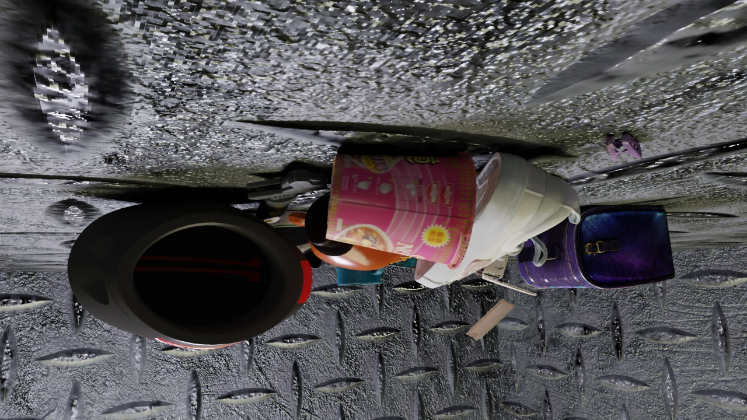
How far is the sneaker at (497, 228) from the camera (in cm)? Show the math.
Edge pixels: (414, 276), (578, 196)
Real size parallel to the image plane ≈ 18.1 cm
Apparent size = √((578 - 414)² + (276 - 196)²) = 182 px
Focal length ≈ 540 px
Distance = focal length × real size / apparent size = 540 × 18.1 / 182 = 53.7 cm
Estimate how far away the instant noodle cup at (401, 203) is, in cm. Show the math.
Edge pixels: (328, 209), (475, 209)
Real size parallel to the image plane ≈ 12.0 cm
Apparent size = 475 - 328 = 147 px
Distance = focal length × real size / apparent size = 540 × 12.0 / 147 = 44.1 cm
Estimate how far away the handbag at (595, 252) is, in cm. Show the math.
Edge pixels: (516, 259), (673, 259)
Real size parallel to the image plane ≈ 26.2 cm
Apparent size = 673 - 516 = 157 px
Distance = focal length × real size / apparent size = 540 × 26.2 / 157 = 90.1 cm
